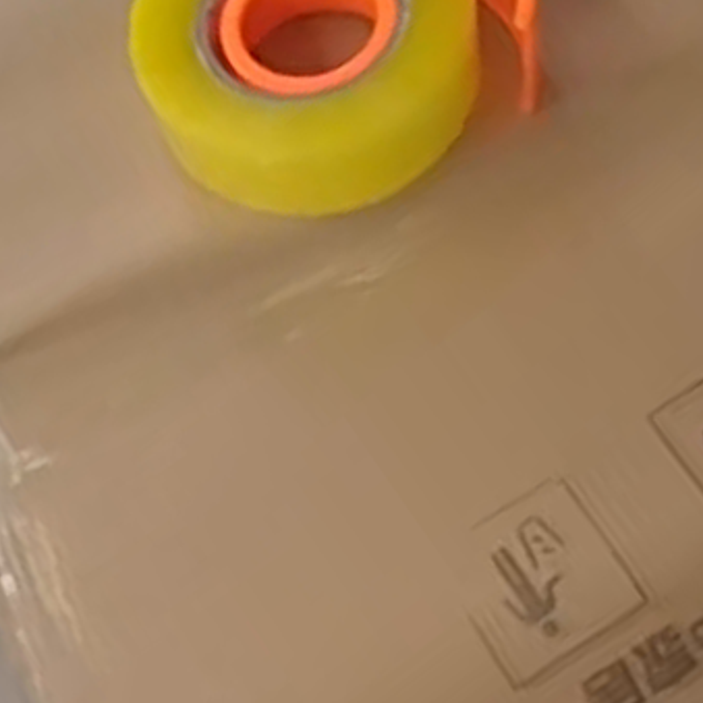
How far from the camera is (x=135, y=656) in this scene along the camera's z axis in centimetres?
54.0

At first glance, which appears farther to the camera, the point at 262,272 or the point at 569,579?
the point at 262,272

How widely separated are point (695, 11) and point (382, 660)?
0.292 metres

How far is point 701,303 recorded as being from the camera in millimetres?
563

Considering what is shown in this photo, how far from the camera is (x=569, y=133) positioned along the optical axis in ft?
1.926

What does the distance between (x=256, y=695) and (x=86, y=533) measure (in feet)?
0.287

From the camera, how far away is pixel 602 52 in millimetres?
600

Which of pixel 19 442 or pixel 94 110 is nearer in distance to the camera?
pixel 19 442

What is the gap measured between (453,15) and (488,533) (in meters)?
0.203

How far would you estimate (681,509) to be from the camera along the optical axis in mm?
529

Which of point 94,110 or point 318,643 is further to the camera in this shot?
point 94,110

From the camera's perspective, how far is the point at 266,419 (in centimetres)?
56.2

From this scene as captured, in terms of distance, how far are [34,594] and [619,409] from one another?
22.7cm

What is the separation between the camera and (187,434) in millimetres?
564

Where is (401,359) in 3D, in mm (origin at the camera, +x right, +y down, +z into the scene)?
(19, 3, 559)

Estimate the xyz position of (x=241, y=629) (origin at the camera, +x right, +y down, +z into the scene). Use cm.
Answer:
(-4.0, 10.2, 54.4)

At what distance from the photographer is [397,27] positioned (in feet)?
1.858

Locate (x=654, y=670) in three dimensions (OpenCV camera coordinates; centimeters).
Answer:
(10.8, 11.4, 52.7)

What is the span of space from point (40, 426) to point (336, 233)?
13.7 centimetres

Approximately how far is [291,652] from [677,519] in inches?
5.80

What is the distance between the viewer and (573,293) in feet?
1.857
